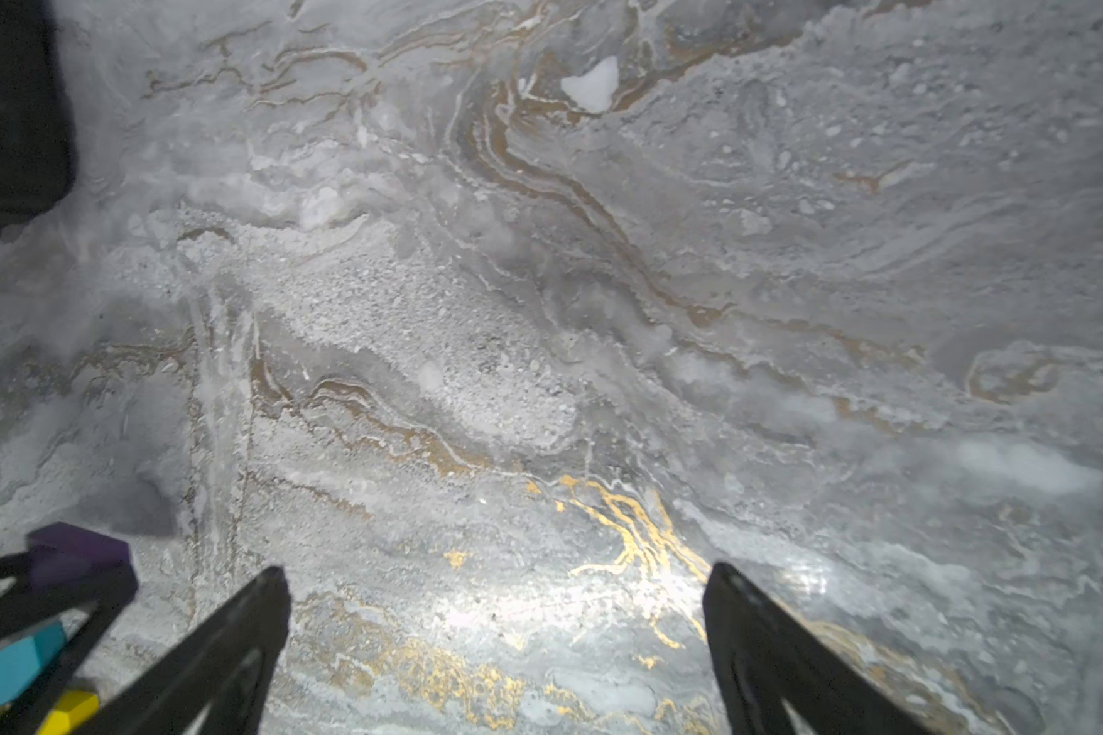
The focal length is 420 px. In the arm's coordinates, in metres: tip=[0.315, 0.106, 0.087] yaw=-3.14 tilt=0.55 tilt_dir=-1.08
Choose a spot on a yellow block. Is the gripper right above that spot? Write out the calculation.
Yellow block: at (75, 710)
Where the gripper would land: (560, 484)
Offset right in the picture ≈ -0.284 m
Offset up in the picture ≈ -0.147 m
Picture right, in the arm's axes = (cos(yaw), sin(yaw)) = (cos(-3.14), sin(-3.14)) = (-1.000, -0.002)
Picture up, in the arm's axes = (-sin(yaw), cos(yaw)) = (0.002, -1.000)
Move = offset right × picture right + offset up × picture up = -0.284 × (-1.000, -0.002) + (-0.147) × (0.002, -1.000) = (0.284, 0.148) m
Target = tip + move = (0.315, 0.106) + (0.284, 0.148) = (0.599, 0.254) m
Distance to move = √(0.284² + 0.148²) = 0.320 m
Lined up (within 0.02 m)? 0.320 ≥ 0.02, so no
